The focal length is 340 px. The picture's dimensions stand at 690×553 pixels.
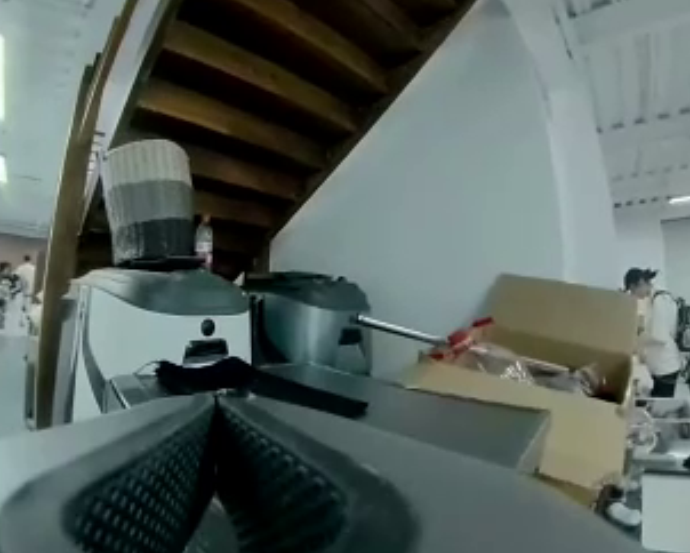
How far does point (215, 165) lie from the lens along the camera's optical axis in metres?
1.619

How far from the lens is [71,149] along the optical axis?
4.515 feet

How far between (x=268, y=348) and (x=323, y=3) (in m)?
1.529

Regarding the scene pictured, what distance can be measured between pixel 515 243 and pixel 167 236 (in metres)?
1.442

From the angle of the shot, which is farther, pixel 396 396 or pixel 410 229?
pixel 410 229

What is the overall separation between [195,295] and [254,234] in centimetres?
143.3

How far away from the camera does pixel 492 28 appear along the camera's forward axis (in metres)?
1.528

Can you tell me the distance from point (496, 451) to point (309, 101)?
1.583m

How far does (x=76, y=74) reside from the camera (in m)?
1.634

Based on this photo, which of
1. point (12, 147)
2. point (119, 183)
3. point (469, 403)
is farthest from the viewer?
point (12, 147)

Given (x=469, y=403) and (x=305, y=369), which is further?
(x=305, y=369)

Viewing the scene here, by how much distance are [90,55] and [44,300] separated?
58.93 inches

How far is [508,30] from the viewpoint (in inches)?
58.96

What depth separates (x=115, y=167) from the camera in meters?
0.961

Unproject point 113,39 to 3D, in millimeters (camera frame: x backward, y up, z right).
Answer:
(-1098, 1109, -1011)

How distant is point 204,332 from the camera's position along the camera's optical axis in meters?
0.948

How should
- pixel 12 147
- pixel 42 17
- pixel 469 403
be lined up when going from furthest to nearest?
pixel 12 147 → pixel 42 17 → pixel 469 403

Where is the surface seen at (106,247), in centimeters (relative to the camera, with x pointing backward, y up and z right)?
(-165.8, 13.2, -136.5)

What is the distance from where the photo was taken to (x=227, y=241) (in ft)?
7.262

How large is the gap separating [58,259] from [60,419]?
938 mm

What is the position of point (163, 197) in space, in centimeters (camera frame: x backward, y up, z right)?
(-101.8, 26.0, -60.1)

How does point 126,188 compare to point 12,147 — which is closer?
point 126,188

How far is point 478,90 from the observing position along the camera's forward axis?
159.6 cm
